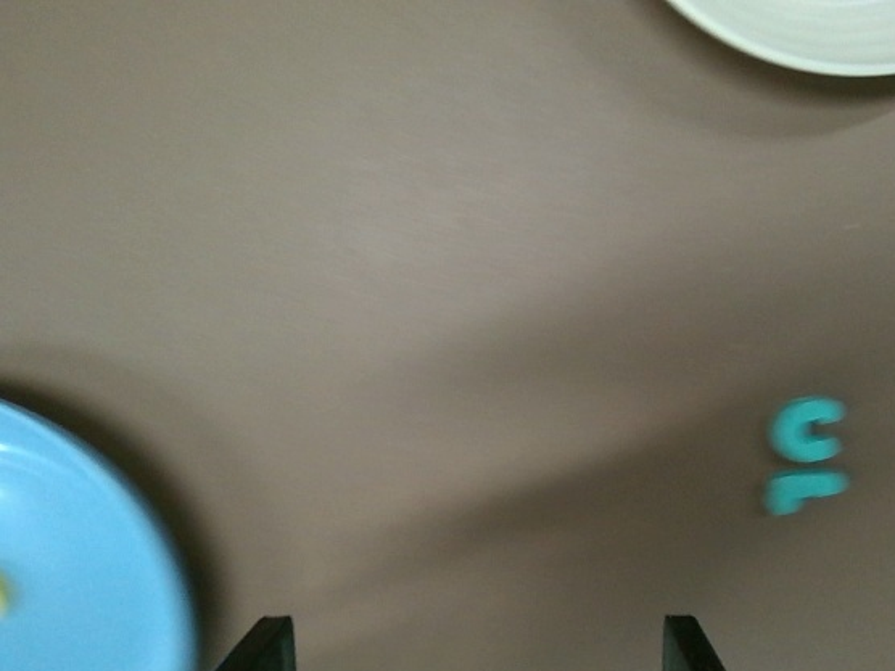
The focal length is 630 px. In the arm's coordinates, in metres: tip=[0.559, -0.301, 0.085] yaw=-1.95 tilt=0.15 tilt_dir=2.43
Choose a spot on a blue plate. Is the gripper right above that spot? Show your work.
Blue plate: at (98, 626)
Going straight down, the gripper lands at: (506, 490)
Error right in the image ≈ -0.179 m
Error up in the image ≈ -0.059 m
Image right, in the arm's axes = (cos(yaw), sin(yaw)) = (cos(-1.95), sin(-1.95)) = (-0.370, -0.929)
Image up, in the arm's axes = (-sin(yaw), cos(yaw)) = (0.929, -0.370)
Move = error right × image right + error up × image up = -0.179 × (-0.370, -0.929) + (-0.059) × (0.929, -0.370) = (0.011, 0.188) m
Target = tip + move = (0.559, -0.301) + (0.011, 0.188) = (0.570, -0.113) m
Distance to move = √(0.011² + 0.188²) = 0.188 m
Lined up (within 0.02 m)? 0.188 ≥ 0.02, so no
